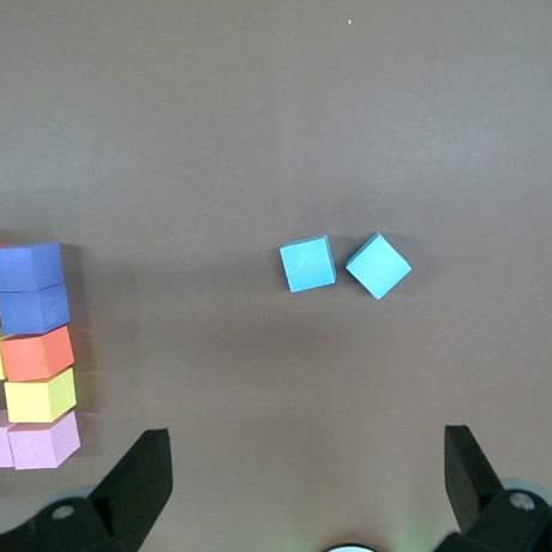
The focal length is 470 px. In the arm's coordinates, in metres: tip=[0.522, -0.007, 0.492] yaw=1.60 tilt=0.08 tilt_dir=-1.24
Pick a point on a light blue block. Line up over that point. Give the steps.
Light blue block: pixel (377, 264)
Spot straight below the gripper: (354, 263)
Offset right in the image: about 0.029 m
Offset up in the image: about -0.002 m
Image right, in the arm's axes = (cos(yaw), sin(yaw)) = (cos(1.60), sin(1.60)) = (-0.029, 1.000)
Image up, in the arm's axes = (-sin(yaw), cos(yaw)) = (-1.000, -0.029)
Move = offset right * image right + offset up * image up = 0.029 * (-0.029, 1.000) + (-0.002) * (-1.000, -0.029) = (0.001, 0.029) m
Goal = tip + move = (0.522, -0.007) + (0.001, 0.029) = (0.523, 0.022) m
Length of the move = sqrt(0.001^2 + 0.029^2) = 0.029 m
Lined up before moving (within 0.02 m)? 0.029 >= 0.02, so no
